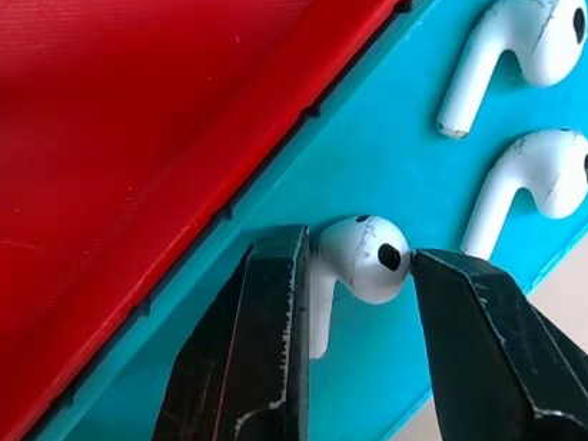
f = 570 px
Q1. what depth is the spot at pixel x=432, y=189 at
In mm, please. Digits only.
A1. 104

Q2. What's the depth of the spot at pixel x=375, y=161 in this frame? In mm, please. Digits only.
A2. 100

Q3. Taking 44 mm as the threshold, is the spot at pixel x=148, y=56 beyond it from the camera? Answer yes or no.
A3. yes

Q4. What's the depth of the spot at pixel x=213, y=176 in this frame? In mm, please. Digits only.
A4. 72

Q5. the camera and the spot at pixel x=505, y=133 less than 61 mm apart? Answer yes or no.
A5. no

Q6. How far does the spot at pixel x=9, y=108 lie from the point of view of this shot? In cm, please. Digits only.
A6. 8.5

